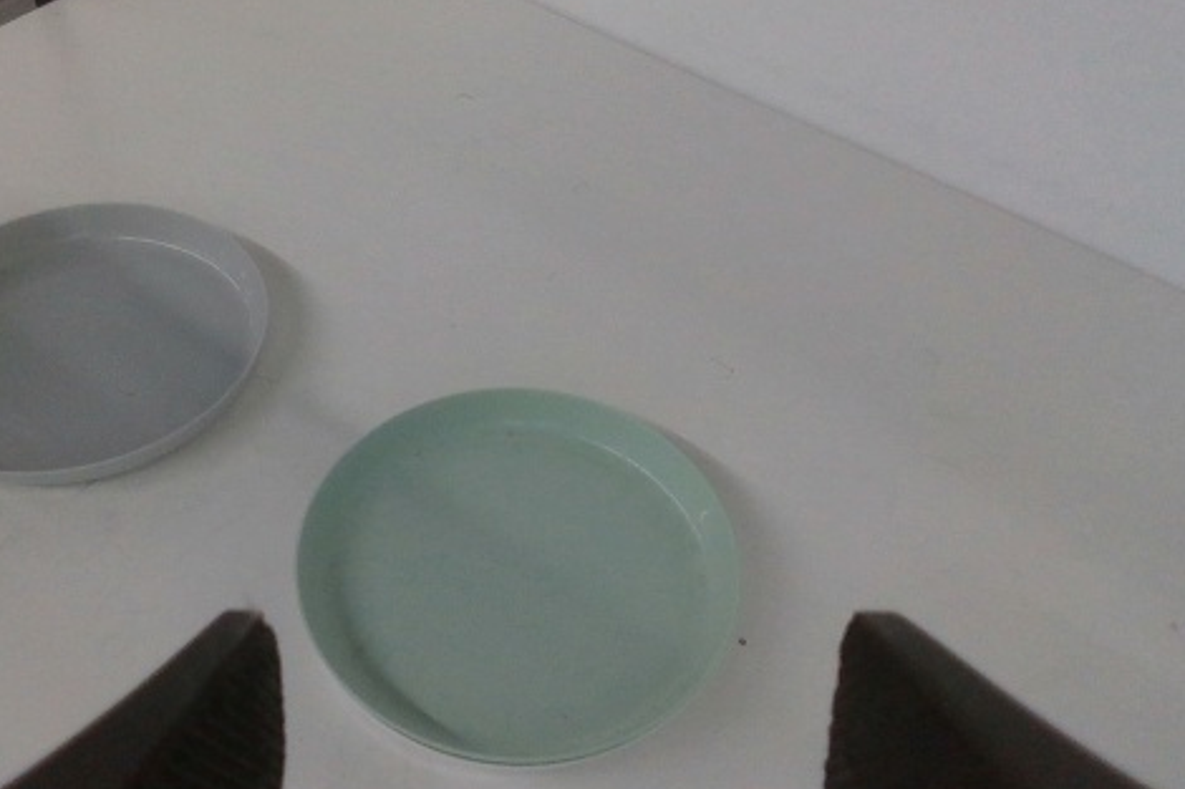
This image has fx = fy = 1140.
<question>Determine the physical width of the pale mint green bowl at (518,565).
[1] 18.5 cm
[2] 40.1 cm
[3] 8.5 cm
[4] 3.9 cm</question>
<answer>[1]</answer>
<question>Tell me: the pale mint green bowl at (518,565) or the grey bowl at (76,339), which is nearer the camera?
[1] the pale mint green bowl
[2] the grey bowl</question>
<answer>[1]</answer>
